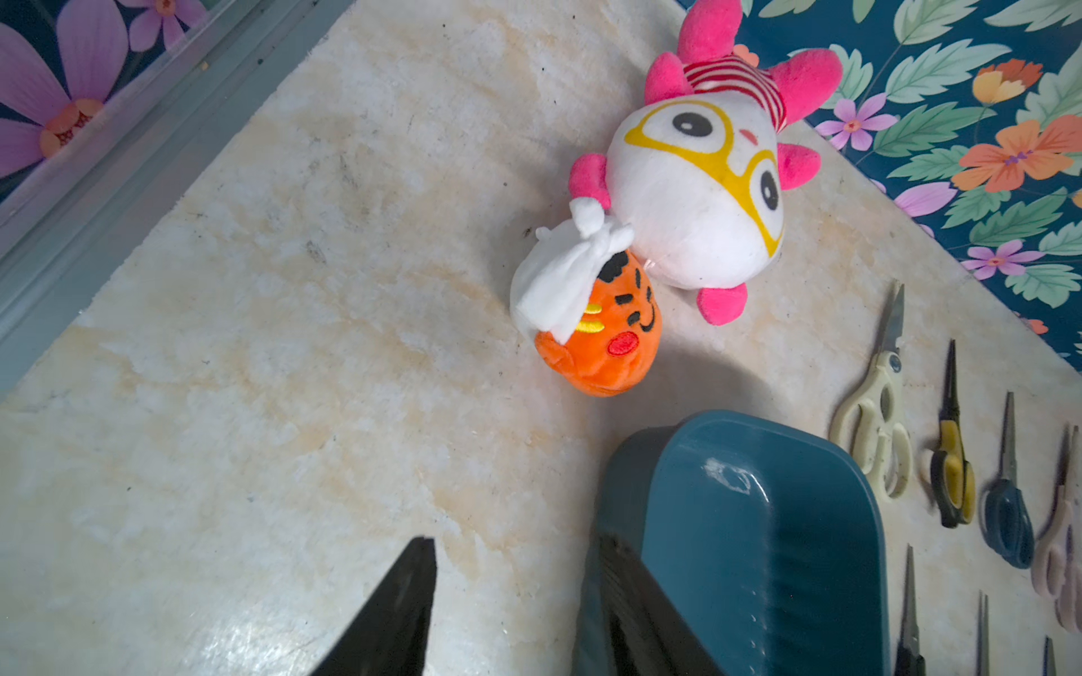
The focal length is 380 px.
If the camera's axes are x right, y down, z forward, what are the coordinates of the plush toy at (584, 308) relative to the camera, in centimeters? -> (3.0, -1.5, 18.8)
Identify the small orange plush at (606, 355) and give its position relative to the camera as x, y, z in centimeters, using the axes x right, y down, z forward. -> (4.3, 0.8, 19.4)
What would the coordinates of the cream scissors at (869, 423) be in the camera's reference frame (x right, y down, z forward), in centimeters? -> (28.9, 6.5, 31.5)
